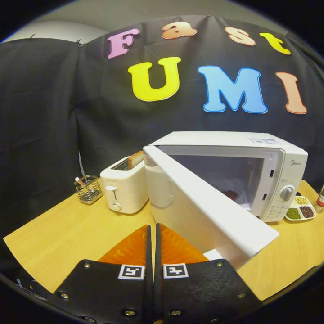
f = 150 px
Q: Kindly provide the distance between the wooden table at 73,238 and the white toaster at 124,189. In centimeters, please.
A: 25 centimeters.
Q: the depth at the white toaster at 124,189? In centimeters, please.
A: 42 centimeters.
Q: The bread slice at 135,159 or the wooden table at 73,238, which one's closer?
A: The wooden table.
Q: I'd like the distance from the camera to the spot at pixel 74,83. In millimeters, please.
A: 780 millimeters.
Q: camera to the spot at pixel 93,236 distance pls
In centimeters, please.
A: 34 centimeters.
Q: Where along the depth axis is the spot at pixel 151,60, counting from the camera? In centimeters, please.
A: 67 centimeters.
